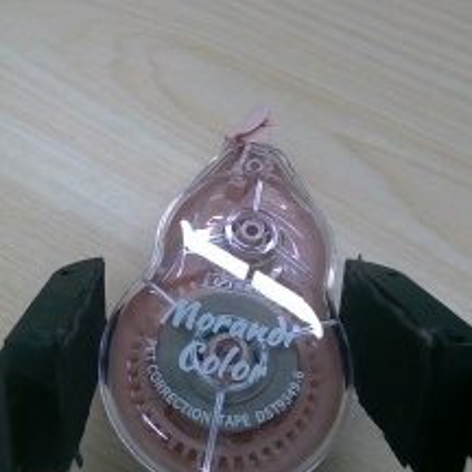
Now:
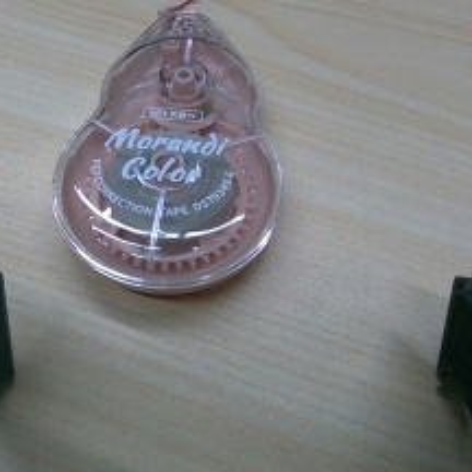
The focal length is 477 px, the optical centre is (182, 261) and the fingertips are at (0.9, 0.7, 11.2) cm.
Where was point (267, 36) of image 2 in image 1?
[394, 198]
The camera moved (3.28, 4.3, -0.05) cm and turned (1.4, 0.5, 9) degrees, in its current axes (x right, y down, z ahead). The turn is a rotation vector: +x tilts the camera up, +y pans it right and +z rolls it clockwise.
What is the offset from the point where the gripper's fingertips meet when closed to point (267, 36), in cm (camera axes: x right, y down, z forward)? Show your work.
Same point in image 1: (394, 198)
Lens distortion: small
Corrected for the turn = (394, 198) rotated by (-1.4, -0.5, -9) degrees = (377, 178)
Disparity in y = 178 - 36 = 142 px
Pixels from centre = 178 - 261 = -83 px
Depth = (focal length * move down - pixels from centre * move ahead) / disparity = (477 * 4.3 - (-83) * (-0.05)) / 142 = (2051.1 - 4.15) / 142 = 2046.95 / 142 = 14.4 cm
Right of the camera = (x - centre x) * depth / focal length = (267 - 182) * 14.4 / 477 = 2.6 cm
Down from the camera = (y - centre y) * depth / focal length = (36 - 261) * 14.4 / 477 = -6.8 cm
From the fingertips = (right, down, depth) - fingertips = (2.6, -6.8, 14.4) - (0.9, 0.7, 11.2) = (1.7, -7.5, 3.2) cm
Would closing now pinch that exact spot? no
